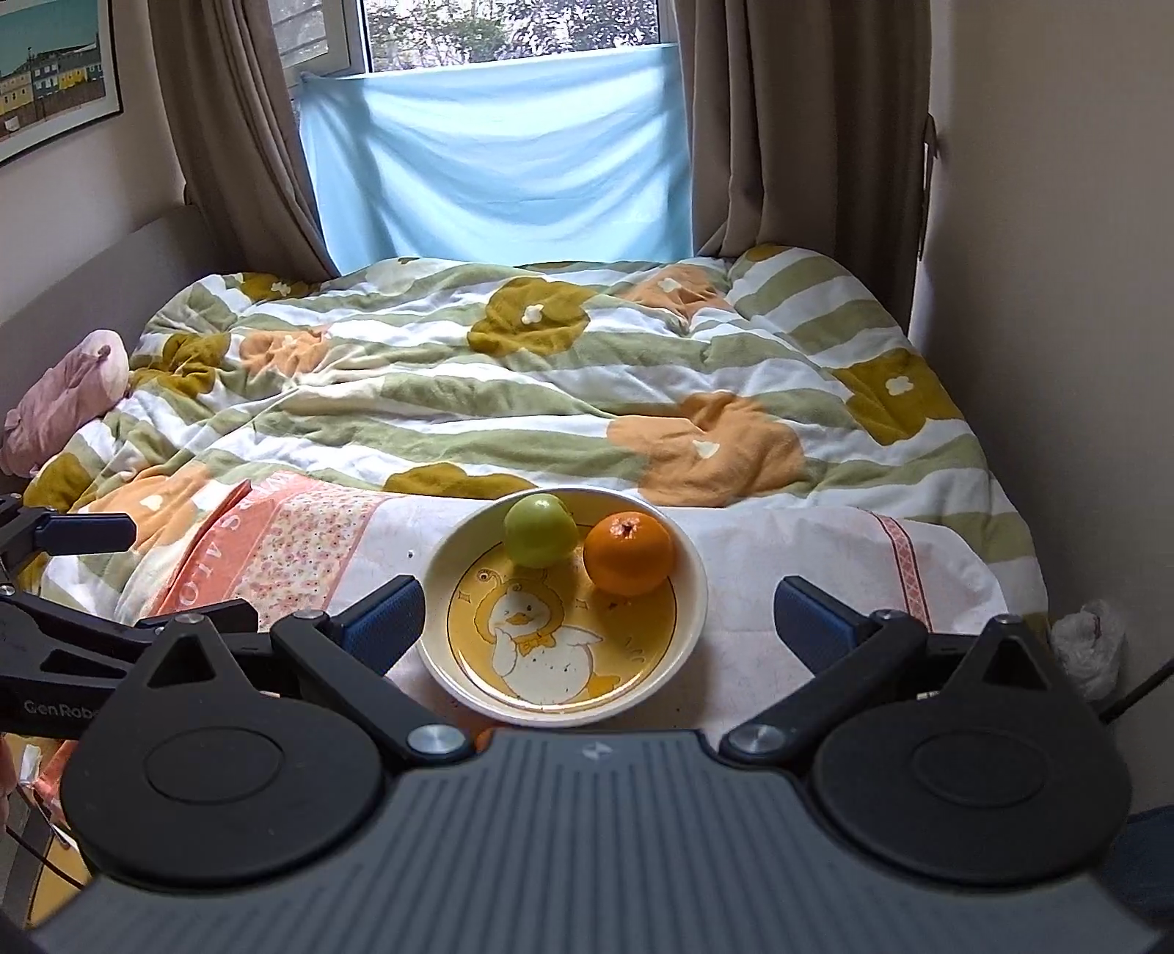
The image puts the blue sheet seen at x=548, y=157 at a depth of 1401 mm.
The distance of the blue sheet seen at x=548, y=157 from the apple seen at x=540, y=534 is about 1358 mm.
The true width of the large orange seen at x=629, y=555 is 62 mm.
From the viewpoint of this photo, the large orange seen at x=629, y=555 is 362 mm away.
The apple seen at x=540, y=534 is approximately 54 mm in width.
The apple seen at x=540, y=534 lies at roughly 385 mm from the camera.
